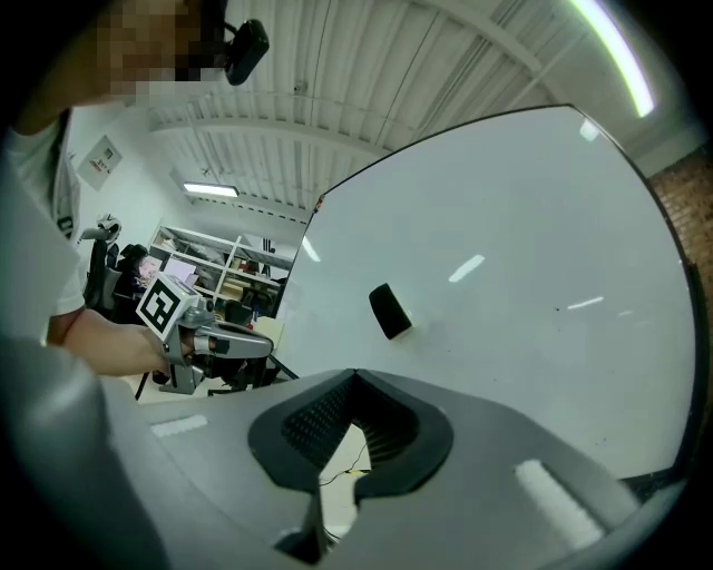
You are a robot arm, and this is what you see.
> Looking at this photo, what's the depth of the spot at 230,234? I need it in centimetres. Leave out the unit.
318.4
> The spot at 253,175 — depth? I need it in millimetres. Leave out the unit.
2339
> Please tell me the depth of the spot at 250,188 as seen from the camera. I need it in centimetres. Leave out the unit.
266.1
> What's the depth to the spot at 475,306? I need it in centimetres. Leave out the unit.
24.8
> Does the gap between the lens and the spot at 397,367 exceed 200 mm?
yes
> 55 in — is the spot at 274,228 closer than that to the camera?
no
